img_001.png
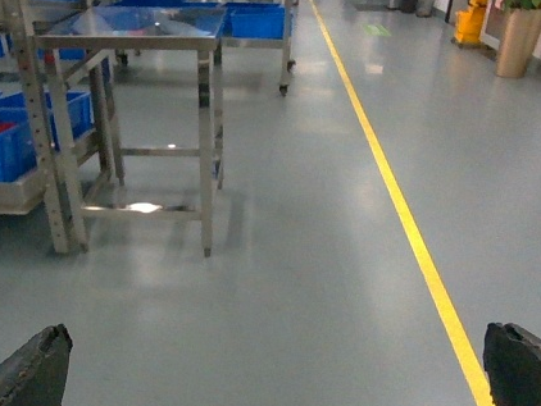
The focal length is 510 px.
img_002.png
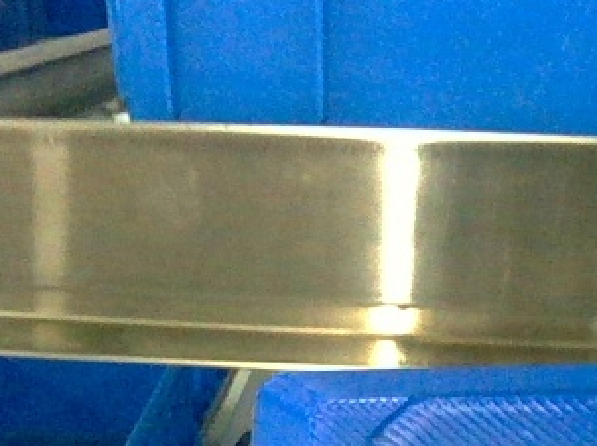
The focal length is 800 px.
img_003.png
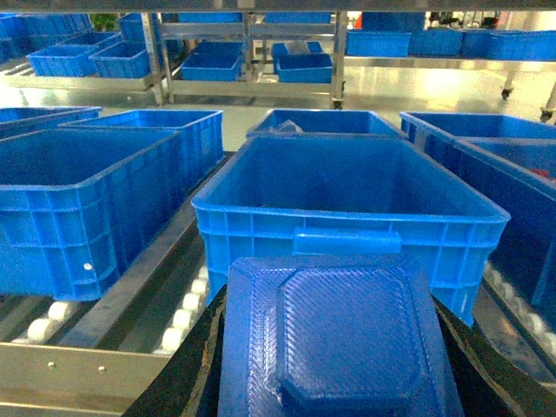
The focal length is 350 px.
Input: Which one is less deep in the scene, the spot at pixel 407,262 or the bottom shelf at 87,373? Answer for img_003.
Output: spot at pixel 407,262
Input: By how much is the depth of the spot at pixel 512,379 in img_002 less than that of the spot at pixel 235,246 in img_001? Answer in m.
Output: 1.90
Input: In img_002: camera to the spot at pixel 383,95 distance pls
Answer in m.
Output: 0.34
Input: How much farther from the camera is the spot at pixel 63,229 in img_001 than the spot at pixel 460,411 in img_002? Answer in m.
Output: 1.72
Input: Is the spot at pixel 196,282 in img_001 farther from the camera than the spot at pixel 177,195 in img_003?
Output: Yes.
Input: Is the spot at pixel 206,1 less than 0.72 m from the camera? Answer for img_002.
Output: Yes.
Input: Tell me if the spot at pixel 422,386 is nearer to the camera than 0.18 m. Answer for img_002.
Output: Yes.
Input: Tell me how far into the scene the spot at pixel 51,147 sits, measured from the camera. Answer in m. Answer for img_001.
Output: 1.67
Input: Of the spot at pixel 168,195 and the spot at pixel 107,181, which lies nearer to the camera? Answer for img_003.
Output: spot at pixel 107,181
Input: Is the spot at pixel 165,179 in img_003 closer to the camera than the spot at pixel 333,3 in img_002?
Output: No.
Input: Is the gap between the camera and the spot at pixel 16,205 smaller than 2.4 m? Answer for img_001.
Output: Yes.
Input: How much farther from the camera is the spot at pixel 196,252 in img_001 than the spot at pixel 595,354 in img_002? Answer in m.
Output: 1.61
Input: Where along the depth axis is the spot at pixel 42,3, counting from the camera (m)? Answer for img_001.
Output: 1.72
